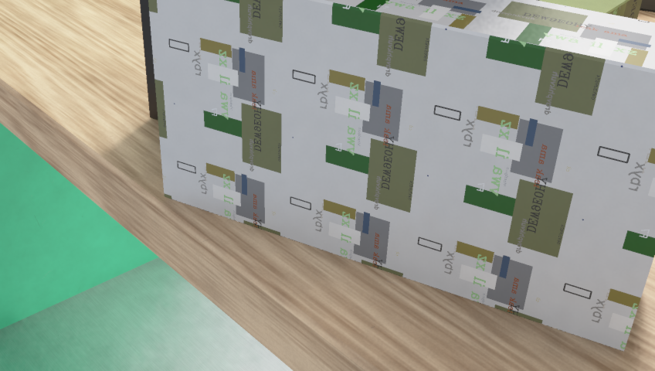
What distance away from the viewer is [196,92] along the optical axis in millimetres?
292

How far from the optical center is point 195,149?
12.03 inches

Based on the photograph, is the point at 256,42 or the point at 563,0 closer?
the point at 256,42

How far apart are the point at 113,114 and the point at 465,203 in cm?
19.7

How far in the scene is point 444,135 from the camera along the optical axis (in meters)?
0.253

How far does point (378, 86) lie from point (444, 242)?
58mm

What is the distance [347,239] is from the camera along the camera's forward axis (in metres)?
0.291

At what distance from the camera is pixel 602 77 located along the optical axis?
0.727 ft

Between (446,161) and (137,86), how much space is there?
0.211 metres

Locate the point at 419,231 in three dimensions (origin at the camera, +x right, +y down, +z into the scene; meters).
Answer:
(0.032, 0.016, 0.275)

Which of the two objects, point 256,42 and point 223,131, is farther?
point 223,131

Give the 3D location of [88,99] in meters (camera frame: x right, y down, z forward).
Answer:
(-0.119, -0.043, 0.398)

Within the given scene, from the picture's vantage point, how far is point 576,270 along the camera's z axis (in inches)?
9.99

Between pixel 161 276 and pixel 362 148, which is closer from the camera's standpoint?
pixel 362 148

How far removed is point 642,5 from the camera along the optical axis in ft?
1.771

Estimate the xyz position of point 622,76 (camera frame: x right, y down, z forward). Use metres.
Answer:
(0.080, -0.030, 0.219)

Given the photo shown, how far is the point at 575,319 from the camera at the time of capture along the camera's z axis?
10.34 inches

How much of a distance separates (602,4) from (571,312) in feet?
0.837

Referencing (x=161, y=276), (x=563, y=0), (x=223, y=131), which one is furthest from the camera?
(x=161, y=276)

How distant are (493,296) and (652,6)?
34.8cm

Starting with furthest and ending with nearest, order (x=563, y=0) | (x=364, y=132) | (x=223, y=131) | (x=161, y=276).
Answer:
(x=161, y=276), (x=563, y=0), (x=223, y=131), (x=364, y=132)

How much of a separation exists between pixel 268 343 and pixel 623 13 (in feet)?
1.003

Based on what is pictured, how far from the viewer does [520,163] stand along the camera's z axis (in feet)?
0.805
